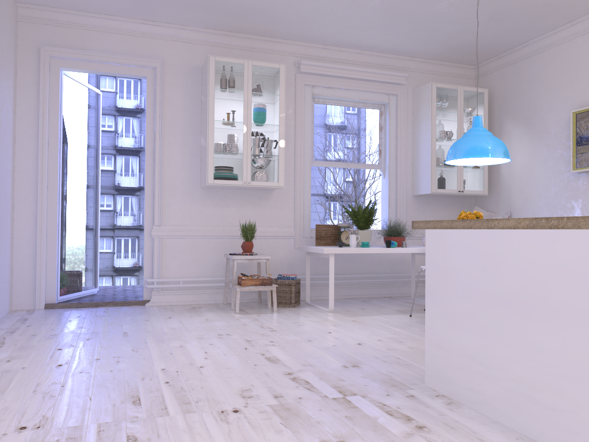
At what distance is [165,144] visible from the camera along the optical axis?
5364mm

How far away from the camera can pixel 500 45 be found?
5869 millimetres

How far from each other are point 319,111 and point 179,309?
9.26 feet

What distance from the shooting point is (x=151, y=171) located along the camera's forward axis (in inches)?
211

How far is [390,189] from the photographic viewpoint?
20.6 feet

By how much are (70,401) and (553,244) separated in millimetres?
2143

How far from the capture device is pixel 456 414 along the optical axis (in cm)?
220

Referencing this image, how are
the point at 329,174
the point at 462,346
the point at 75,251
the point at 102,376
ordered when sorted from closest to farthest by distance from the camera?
the point at 462,346 → the point at 102,376 → the point at 75,251 → the point at 329,174

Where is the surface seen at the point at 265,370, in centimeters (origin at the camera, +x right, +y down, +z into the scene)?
(-16, 84, 286)

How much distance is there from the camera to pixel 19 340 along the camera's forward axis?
3.57m

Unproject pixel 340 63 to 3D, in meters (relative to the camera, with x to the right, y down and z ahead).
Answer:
(0.55, -1.86, 6.04)

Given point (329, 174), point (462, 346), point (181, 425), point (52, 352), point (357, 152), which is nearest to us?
point (181, 425)

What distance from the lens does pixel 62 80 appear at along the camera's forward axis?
17.3 ft

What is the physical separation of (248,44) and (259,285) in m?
2.71

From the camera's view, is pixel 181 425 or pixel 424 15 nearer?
pixel 181 425

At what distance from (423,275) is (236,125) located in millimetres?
2949

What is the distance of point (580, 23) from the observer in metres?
5.13

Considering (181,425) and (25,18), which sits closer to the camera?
(181,425)

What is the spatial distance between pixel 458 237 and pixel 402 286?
398 centimetres

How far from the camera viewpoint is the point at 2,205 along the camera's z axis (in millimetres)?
4406

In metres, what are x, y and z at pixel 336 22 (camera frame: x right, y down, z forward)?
(0.43, -2.04, 5.25)

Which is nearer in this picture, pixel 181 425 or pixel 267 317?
pixel 181 425

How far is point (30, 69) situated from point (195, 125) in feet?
5.43
